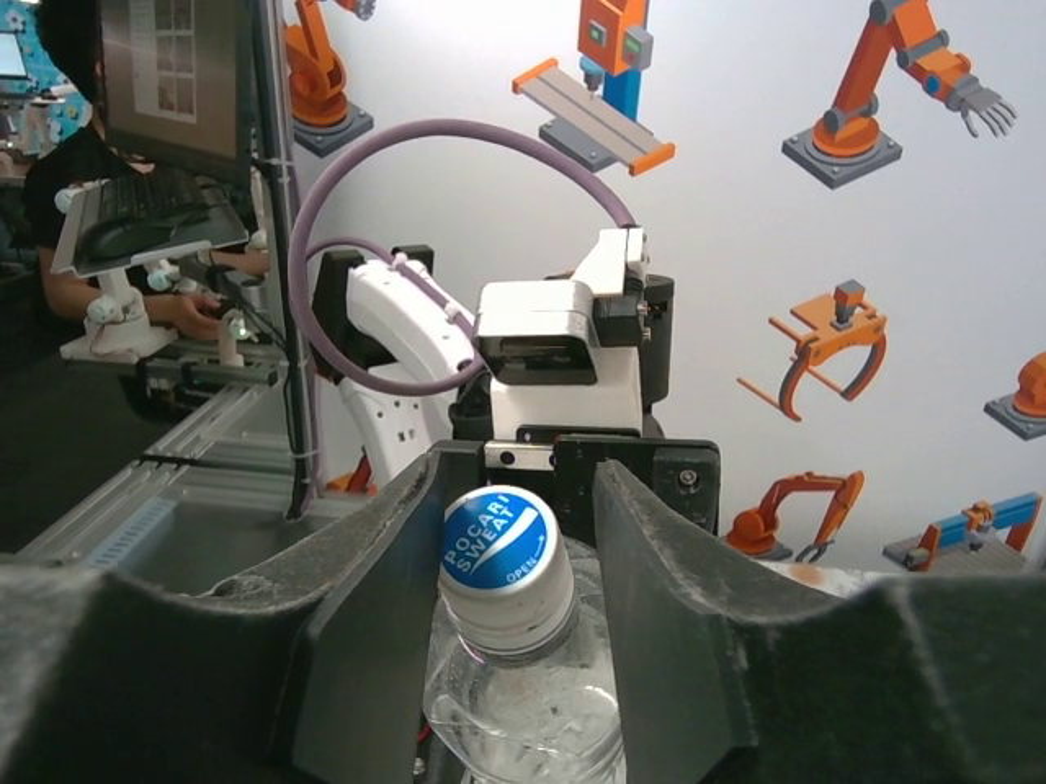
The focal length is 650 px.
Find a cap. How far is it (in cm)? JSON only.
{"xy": [507, 575], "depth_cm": 13.3}
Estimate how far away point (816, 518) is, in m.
0.880
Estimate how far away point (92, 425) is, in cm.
250.4
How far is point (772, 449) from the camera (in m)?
0.842
